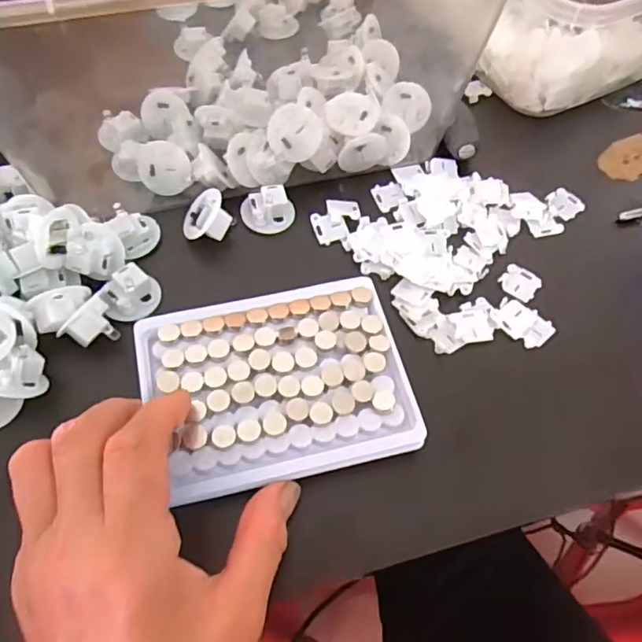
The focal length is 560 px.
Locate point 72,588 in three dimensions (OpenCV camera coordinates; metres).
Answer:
(-0.083, 0.089, 0.187)

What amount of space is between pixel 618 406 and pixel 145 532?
0.247 m

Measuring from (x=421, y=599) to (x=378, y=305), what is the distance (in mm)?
332

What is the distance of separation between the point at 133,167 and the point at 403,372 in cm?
21.7

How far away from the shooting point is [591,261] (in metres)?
0.349

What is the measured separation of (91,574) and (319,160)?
0.867 feet

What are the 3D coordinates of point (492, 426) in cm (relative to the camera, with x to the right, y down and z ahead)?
(8.7, 5.4, 28.4)

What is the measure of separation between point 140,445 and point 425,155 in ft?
0.880

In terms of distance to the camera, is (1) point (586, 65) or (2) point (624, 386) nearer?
(2) point (624, 386)

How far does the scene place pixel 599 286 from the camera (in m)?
0.338

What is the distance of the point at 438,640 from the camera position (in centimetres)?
48.7

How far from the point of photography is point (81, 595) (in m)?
0.186

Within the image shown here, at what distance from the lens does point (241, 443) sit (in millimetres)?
264

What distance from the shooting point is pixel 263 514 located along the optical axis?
0.780ft

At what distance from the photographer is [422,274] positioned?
324mm

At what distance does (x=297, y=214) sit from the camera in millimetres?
356

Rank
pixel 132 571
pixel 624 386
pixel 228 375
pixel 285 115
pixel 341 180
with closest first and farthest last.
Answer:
pixel 132 571
pixel 228 375
pixel 624 386
pixel 285 115
pixel 341 180

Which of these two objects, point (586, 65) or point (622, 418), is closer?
point (622, 418)

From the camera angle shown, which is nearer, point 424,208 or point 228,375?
point 228,375

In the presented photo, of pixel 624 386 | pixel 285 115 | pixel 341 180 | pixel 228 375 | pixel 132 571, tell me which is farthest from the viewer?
pixel 341 180

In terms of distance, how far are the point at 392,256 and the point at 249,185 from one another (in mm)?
102

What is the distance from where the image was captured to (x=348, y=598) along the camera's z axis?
0.916 metres

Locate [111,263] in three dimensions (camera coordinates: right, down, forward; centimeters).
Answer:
(-11.8, -3.2, 31.7)
